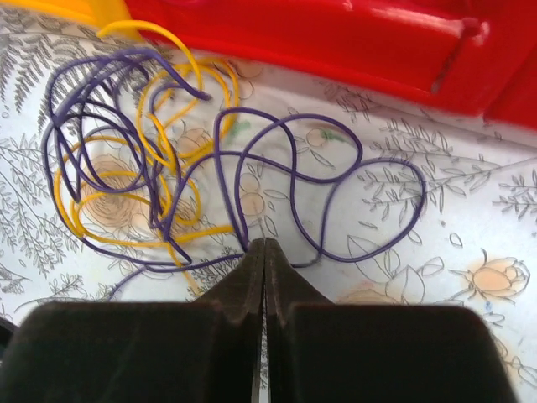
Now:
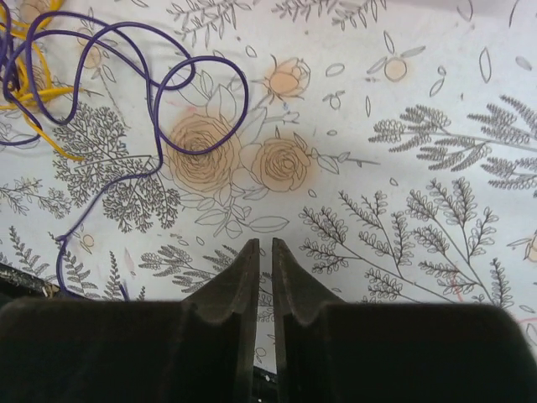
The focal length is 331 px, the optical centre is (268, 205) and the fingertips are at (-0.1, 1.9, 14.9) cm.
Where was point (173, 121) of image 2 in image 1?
[341, 292]
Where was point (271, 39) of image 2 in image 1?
[485, 232]
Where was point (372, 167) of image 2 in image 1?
out of view
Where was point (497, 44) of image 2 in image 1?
out of view
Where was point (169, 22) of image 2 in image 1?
[358, 188]
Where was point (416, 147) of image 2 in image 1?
out of view
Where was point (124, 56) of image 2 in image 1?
[293, 213]
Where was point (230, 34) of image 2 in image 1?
[433, 217]
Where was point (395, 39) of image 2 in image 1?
out of view
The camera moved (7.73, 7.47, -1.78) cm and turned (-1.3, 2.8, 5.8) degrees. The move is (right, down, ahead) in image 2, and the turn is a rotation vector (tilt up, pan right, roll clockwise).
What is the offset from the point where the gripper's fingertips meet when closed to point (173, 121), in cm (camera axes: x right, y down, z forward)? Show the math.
Same point in image 1: (341, 292)
Lens distortion: small
With the camera's turn undone = (341, 292) rotated by (1.3, -2.8, -5.8) degrees = (332, 276)
Disparity in x = 332 - 173 = 159 px
Pixels from centre = 332 - 268 = 64 px
Depth = (focal length * move right - pixels from centre * move ahead) / disparity = (331 * 7.73 - 64 * (-1.78)) / 159 = (2558.63 - (-113.92)) / 159 = 2672.55 / 159 = 16.8 cm
Right of the camera = (x - centre x) * depth / focal length = (173 - 268) * 16.8 / 331 = -4.8 cm
Down from the camera = (y - centre y) * depth / focal length = (121 - 205) * 16.8 / 331 = -4.3 cm
Offset = (right, down, depth) - fingertips = (-4.8, -4.3, 16.8) - (-0.1, 1.9, 14.9) = (-4.7, -6.2, 1.9) cm
If I closed now, would that point be between the fingertips? no
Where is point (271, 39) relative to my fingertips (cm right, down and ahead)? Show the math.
Same point in image 1: (485, 232)
Lens distortion: small
With the camera's turn undone = (485, 232) rotated by (1.3, -2.8, -5.8) degrees = (464, 203)
Disparity in x = 464 - 271 = 193 px
Pixels from centre = 464 - 268 = 196 px
Depth = (focal length * move right - pixels from centre * move ahead) / disparity = (331 * 7.73 - 196 * (-1.78)) / 193 = (2558.63 - (-348.88)) / 193 = 2907.51 / 193 = 15.1 cm
Right of the camera = (x - centre x) * depth / focal length = (271 - 268) * 15.1 / 331 = 0.1 cm
Down from the camera = (y - centre y) * depth / focal length = (39 - 205) * 15.1 / 331 = -7.6 cm
Offset = (right, down, depth) - fingertips = (0.1, -7.6, 15.1) - (-0.1, 1.9, 14.9) = (0.2, -9.5, 0.2) cm
If I closed now, would that point be between the fingertips? no
